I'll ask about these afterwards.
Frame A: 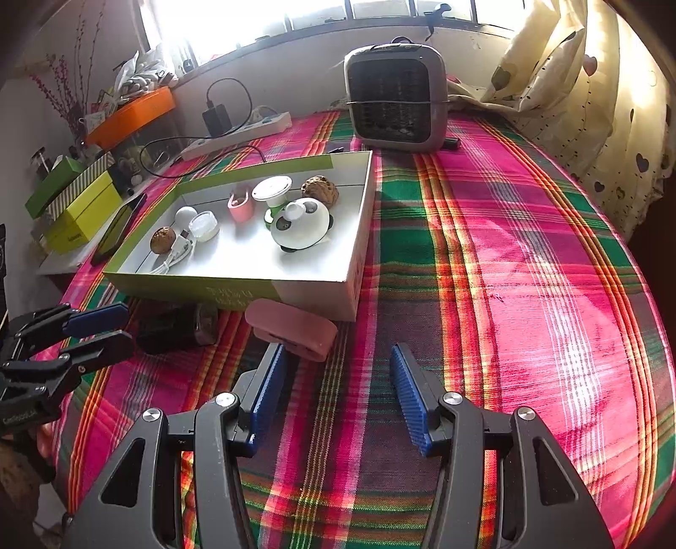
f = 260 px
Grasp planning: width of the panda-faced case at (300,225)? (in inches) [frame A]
1.8
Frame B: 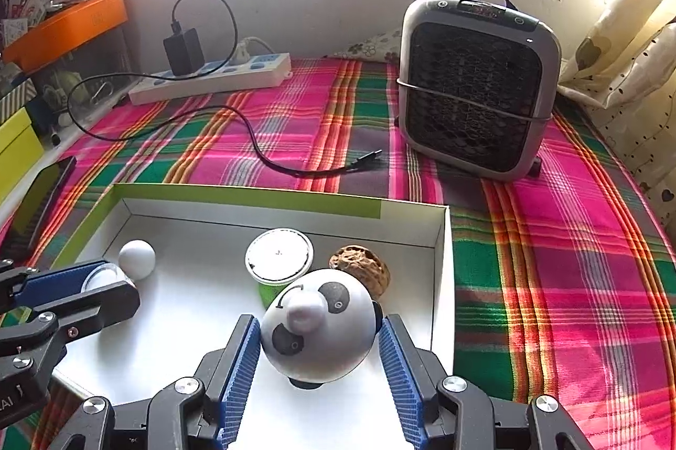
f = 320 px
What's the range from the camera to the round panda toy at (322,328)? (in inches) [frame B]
4.2
